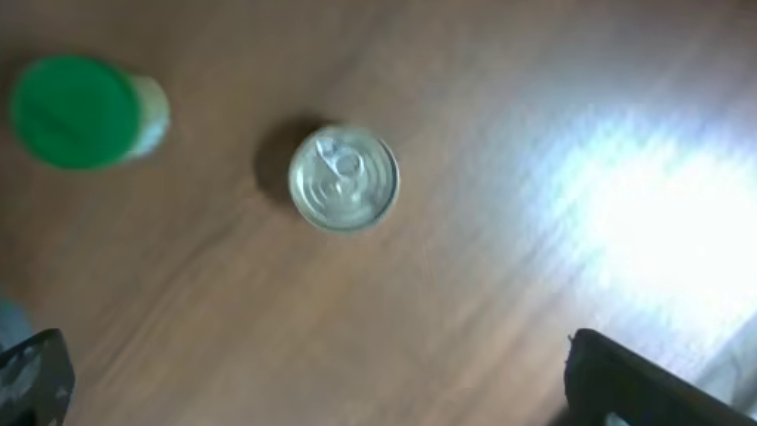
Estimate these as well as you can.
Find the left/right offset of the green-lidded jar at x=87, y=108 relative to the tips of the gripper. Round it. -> Left by 0.14 metres.
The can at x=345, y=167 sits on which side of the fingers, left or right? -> Right.
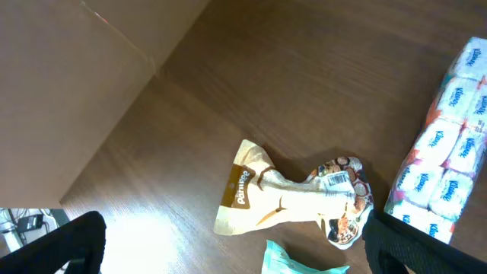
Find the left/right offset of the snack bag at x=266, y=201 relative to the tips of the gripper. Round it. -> Right by 0.03 metres.
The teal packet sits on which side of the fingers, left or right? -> Right.
